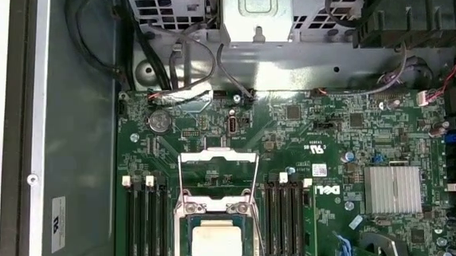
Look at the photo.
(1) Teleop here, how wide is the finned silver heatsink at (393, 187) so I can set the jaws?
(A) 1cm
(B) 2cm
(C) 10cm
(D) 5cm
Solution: (D) 5cm
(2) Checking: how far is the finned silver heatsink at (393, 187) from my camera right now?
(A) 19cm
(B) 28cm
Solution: (B) 28cm
